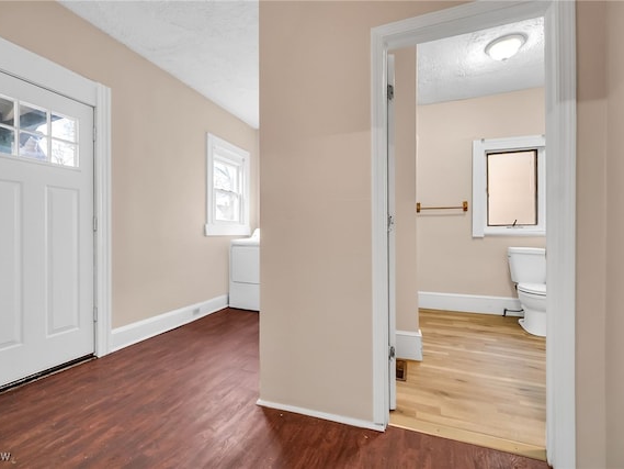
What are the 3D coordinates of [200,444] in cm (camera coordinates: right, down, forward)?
(-49, 91, 132)

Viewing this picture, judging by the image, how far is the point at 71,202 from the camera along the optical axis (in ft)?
6.75

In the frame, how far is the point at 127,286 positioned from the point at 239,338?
1014mm

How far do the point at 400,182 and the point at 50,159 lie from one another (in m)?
2.37

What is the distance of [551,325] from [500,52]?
2301 millimetres

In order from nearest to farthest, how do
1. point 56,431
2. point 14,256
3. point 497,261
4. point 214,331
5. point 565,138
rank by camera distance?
point 565,138 → point 56,431 → point 14,256 → point 214,331 → point 497,261

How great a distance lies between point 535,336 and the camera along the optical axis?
9.02ft

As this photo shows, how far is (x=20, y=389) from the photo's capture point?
1731mm

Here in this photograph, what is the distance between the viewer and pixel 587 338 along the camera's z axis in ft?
3.81

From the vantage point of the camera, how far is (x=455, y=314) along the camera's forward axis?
343cm

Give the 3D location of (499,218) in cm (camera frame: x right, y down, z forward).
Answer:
(211, -19, 356)

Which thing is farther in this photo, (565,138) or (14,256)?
(14,256)

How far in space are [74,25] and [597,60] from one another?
2923 millimetres

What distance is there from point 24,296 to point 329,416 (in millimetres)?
1922

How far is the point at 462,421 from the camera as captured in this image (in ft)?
4.99

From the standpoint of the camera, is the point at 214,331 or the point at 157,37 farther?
the point at 214,331

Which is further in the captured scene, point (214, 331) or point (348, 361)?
point (214, 331)

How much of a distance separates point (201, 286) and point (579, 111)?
10.6ft

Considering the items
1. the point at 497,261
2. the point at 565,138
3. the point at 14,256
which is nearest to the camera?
the point at 565,138

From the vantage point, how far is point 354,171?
4.76ft

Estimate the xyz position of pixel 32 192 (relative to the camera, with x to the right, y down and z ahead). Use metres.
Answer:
(-1.73, -0.26, 1.83)

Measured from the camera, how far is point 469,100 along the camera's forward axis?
11.6 feet

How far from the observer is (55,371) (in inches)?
76.8
